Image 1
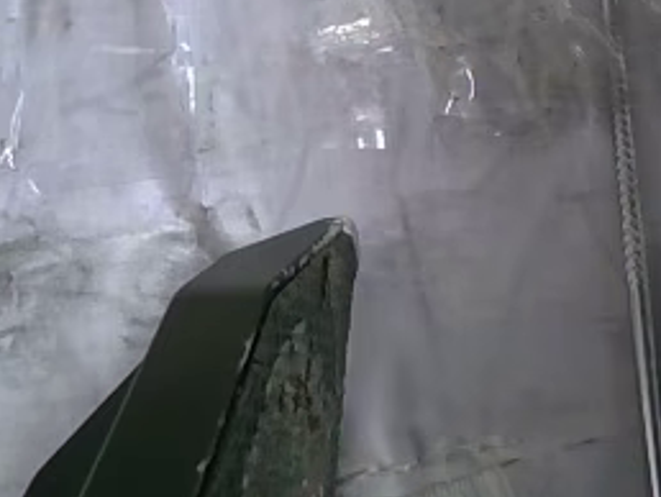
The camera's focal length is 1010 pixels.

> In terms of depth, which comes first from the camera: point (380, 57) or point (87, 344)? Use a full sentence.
Looking at point (380, 57) and point (87, 344), the camera sits closer to point (87, 344).
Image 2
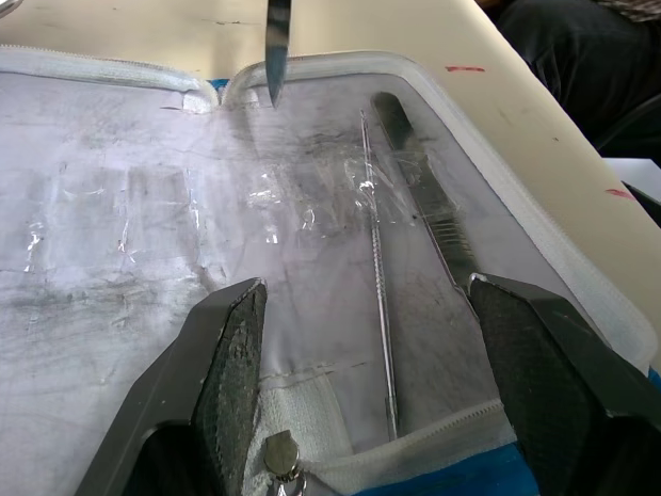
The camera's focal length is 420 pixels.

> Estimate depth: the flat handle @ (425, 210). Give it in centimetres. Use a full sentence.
The flat handle @ (425, 210) sits 12.5 cm from the camera.
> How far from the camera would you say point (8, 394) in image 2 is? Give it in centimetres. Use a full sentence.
Point (8, 394) in image 2 has a depth from the camera of 8.0 cm.
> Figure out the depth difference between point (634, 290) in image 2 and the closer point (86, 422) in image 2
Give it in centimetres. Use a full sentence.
From the viewpoint, point (634, 290) in image 2 is farther than point (86, 422) in image 2 by approximately 3.6 cm.
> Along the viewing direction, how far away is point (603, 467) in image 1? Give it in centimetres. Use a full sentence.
As far as I can tell, point (603, 467) in image 1 is 8.9 cm from the camera.
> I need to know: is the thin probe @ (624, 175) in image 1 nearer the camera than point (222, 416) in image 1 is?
no
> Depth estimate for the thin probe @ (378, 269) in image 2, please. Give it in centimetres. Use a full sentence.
From the lens, the thin probe @ (378, 269) in image 2 is about 10.9 cm away.
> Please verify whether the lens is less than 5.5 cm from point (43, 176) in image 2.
no
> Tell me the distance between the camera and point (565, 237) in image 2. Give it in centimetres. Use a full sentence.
As far as I can tell, point (565, 237) in image 2 is 12.5 cm from the camera.
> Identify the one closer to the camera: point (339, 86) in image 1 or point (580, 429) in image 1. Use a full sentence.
Comparing how far point (339, 86) in image 1 and point (580, 429) in image 1 are from the camera, the nearer is point (580, 429) in image 1.
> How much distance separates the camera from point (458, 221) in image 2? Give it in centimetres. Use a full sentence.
The z-distance from the camera to point (458, 221) in image 2 is 12.4 cm.
